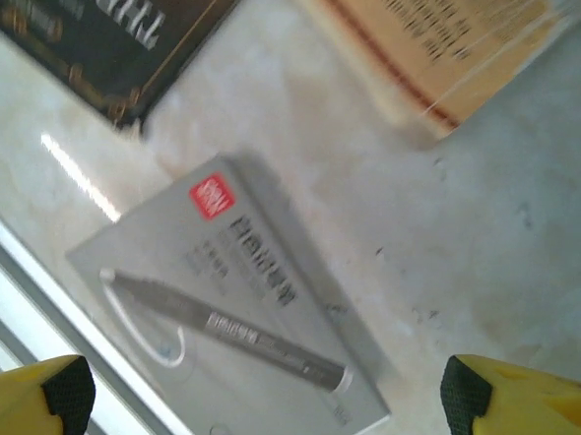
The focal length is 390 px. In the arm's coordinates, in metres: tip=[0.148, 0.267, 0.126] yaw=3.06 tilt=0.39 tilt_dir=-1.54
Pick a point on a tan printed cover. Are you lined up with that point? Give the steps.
Tan printed cover: at (443, 37)
Spot straight below the gripper: (274, 296)
Gap right in the picture ≈ 0.075 m
Gap up in the picture ≈ 0.115 m
Picture right, in the arm's axes = (cos(yaw), sin(yaw)) = (cos(3.06), sin(3.06)) = (-0.997, 0.082)
Picture up, in the arm's axes = (-sin(yaw), cos(yaw)) = (-0.082, -0.997)
Move = gap right × picture right + gap up × picture up = 0.075 × (-0.997, 0.082) + 0.115 × (-0.082, -0.997) = (-0.084, -0.109) m
Target = tip + move = (0.148, 0.267) + (-0.084, -0.109) = (0.064, 0.158) m
Length of the move = √((-0.084)² + (-0.109)²) = 0.138 m
Lined up (within 0.02 m)? 0.138 ≥ 0.02, so no
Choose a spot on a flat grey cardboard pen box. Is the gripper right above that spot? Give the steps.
Flat grey cardboard pen box: at (236, 313)
Spot straight below the gripper: (274, 296)
Gap right in the picture ≈ -0.017 m
Gap up in the picture ≈ -0.007 m
Picture right, in the arm's axes = (cos(yaw), sin(yaw)) = (cos(3.06), sin(3.06)) = (-0.997, 0.082)
Picture up, in the arm's axes = (-sin(yaw), cos(yaw)) = (-0.082, -0.997)
Move = gap right × picture right + gap up × picture up = -0.017 × (-0.997, 0.082) + (-0.007) × (-0.082, -0.997) = (0.018, 0.006) m
Target = tip + move = (0.148, 0.267) + (0.018, 0.006) = (0.166, 0.273) m
Length of the move = √(0.018² + 0.006²) = 0.019 m
Lined up (within 0.02 m)? 0.019 < 0.02, so yes
